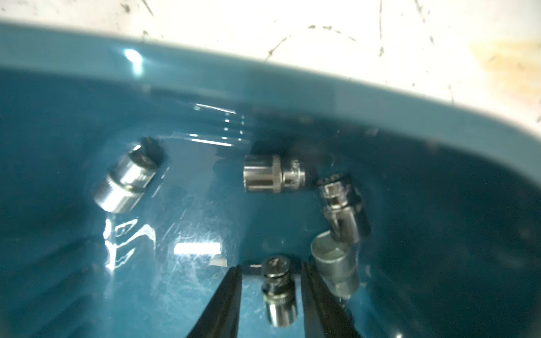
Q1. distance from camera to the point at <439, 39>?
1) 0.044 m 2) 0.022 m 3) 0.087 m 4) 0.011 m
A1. 3) 0.087 m

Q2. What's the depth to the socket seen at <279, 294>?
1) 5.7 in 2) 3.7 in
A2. 2) 3.7 in

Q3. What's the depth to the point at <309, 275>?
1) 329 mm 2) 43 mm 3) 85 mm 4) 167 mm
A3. 3) 85 mm

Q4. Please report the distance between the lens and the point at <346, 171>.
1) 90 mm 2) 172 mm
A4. 1) 90 mm

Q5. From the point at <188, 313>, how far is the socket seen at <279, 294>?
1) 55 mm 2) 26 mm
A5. 1) 55 mm

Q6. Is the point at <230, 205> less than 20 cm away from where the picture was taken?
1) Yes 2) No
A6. 1) Yes

